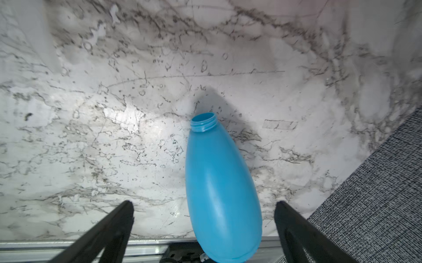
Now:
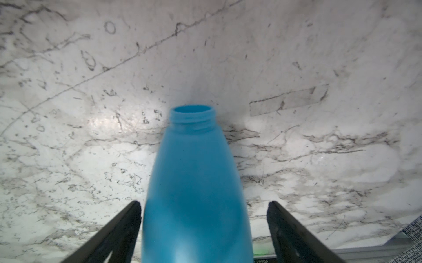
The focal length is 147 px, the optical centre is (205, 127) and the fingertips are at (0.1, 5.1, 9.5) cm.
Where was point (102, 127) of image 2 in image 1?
[184, 106]
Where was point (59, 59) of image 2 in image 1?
[188, 58]
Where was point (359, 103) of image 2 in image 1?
[305, 136]
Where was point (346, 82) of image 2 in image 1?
[304, 123]
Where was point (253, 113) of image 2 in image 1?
[264, 126]
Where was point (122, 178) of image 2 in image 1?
[170, 148]
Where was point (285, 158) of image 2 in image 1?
[266, 158]
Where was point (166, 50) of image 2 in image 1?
[243, 78]
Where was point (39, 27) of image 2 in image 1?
[191, 38]
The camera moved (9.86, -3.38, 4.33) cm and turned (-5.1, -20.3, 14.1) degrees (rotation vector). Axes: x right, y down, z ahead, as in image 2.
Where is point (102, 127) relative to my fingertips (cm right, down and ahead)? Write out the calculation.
Match in image 1: (184, 106)
Lens distortion: small
With the camera's turn undone = (184, 106) rotated by (5.1, 20.3, -14.1) degrees = (230, 92)
Parallax in x = 230 - 102 = 128 px
Pixels from centre = 230 - 205 = 25 px
Depth = (focal length · move right - pixels from centre · move ahead) / parallax = (147 · 9.86 - 25 · 4.33) / 128 = (1449.42 - 108.25) / 128 = 1341.17 / 128 = 10.5 cm
Right of the camera = (x - centre x) · depth / focal length = (102 - 205) · 10.5 / 147 = -7.4 cm
Down from the camera = (y - centre y) · depth / focal length = (127 - 127) · 10.5 / 147 = 0.0 cm
Offset = (right, down, depth) - fingertips = (-7.4, 0.0, 10.5) - (0.1, 5.1, 9.5) = (-7.5, -5.1, 1.0) cm
Is that point where the fingertips would close? no
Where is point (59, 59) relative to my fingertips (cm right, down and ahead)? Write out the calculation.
Match in image 1: (188, 58)
Lens distortion: small
With the camera's turn undone = (188, 58) rotated by (5.1, 20.3, -14.1) degrees = (222, 41)
Parallax in x = 222 - 59 = 163 px
Pixels from centre = 222 - 205 = 17 px
Depth = (focal length · move right - pixels from centre · move ahead) / parallax = (147 · 9.86 - 17 · 4.33) / 163 = (1449.42 - 73.61) / 163 = 1375.81 / 163 = 8.4 cm
Right of the camera ≈ -8.3 cm
Down from the camera ≈ -3.7 cm
Offset = (right, down, depth) - fingertips = (-8.3, -3.7, 8.4) - (0.1, 5.1, 9.5) = (-8.4, -8.8, -1.1) cm
Is that point where the fingertips would close? no
